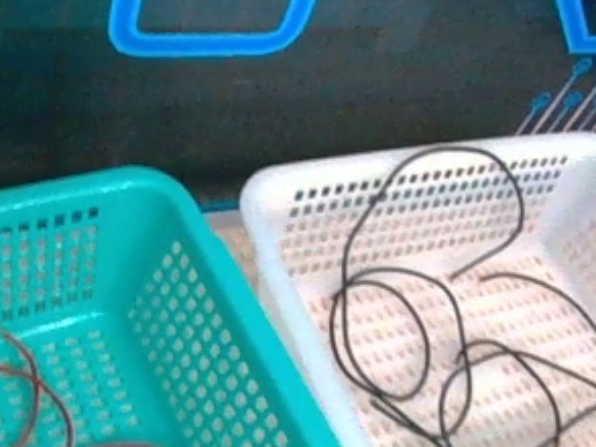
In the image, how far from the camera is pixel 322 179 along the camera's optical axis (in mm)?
526

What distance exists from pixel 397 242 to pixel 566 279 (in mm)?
160

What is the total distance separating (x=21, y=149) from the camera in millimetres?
504

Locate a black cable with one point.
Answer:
(458, 348)

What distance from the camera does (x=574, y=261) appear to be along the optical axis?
674mm

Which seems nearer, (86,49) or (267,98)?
(86,49)

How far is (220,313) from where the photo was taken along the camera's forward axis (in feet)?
1.45

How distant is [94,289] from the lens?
0.50 m

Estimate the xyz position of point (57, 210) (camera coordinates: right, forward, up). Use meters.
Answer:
(-0.137, 0.442, 0.007)

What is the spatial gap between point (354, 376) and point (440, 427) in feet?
0.21

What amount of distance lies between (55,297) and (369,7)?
10.89 inches

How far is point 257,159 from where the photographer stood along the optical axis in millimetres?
607

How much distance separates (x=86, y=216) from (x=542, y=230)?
39.7 centimetres

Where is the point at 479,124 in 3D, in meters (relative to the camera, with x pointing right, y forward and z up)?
(0.152, 0.684, 0.084)

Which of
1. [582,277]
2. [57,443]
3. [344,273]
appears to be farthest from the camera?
[582,277]

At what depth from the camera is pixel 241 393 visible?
0.43m

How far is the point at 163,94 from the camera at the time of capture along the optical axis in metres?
0.51

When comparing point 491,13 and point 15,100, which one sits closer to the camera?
point 15,100
